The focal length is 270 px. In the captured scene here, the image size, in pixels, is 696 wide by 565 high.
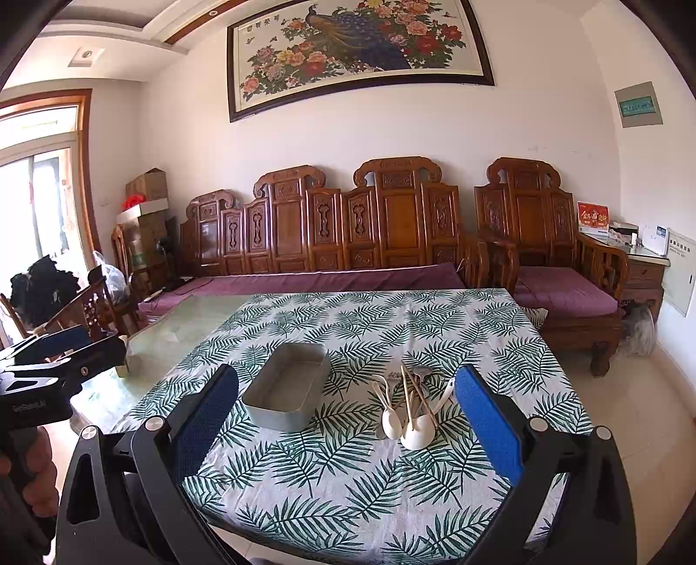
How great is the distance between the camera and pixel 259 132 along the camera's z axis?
153.6 centimetres

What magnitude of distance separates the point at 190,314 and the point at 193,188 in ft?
4.617

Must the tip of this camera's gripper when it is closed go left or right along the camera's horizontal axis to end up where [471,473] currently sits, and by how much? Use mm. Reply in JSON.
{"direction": "right", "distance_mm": 177}

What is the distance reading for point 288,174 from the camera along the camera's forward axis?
1574 mm

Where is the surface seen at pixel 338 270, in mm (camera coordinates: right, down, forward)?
(-47, -138, 1609)

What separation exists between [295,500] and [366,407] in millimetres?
214

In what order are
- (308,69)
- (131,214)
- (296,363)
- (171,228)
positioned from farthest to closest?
(171,228) > (131,214) > (308,69) > (296,363)

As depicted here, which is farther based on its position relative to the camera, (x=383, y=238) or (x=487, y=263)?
(x=383, y=238)

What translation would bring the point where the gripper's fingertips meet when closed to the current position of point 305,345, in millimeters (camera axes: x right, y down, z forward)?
(-92, 79, 454)

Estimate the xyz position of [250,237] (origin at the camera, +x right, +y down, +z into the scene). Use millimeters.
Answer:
(-663, -383, 1741)

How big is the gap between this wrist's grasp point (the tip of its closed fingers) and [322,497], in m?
0.296

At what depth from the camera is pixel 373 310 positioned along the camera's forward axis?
0.807 meters

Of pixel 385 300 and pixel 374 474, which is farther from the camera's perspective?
pixel 385 300

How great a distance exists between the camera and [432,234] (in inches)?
56.71

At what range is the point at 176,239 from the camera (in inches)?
75.71

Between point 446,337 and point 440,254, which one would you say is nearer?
point 446,337

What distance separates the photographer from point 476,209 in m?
1.354

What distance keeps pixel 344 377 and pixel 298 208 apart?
1.324 meters

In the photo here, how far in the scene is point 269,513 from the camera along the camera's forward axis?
263 mm

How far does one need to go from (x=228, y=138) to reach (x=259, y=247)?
2.885ft

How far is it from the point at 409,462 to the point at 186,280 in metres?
2.024

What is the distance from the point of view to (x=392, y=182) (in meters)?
1.446

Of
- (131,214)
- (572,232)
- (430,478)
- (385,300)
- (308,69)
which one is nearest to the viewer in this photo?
(430,478)

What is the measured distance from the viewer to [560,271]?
1128mm

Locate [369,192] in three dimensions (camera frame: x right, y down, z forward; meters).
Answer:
(0.135, -0.591, 1.492)

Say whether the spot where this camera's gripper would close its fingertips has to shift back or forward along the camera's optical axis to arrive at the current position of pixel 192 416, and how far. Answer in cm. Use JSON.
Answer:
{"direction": "back", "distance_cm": 5.7}

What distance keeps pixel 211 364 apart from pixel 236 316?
0.931ft
